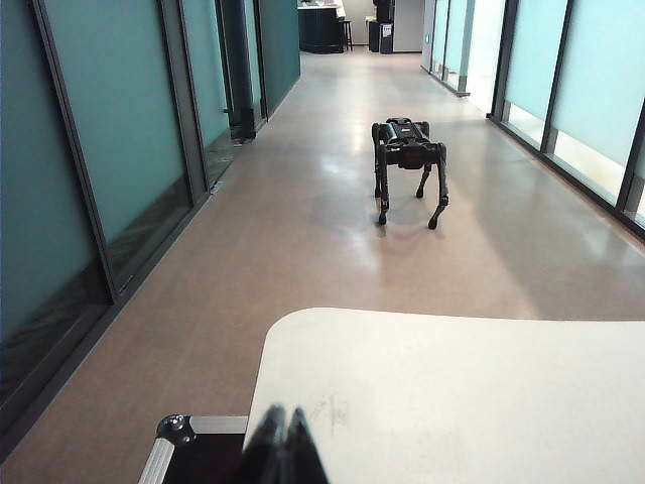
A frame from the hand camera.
Say whether the surface at (353,231) sits closer to the lens than the surface at (43,134) does.
A) No
B) Yes
A)
In this photo, does the surface at (209,436) lie less than 1 metre from the point the shot was taken from?
A) Yes
B) No
A)
The surface at (453,53) nearer to the lens than the surface at (381,234)?
A) No
B) Yes
A)
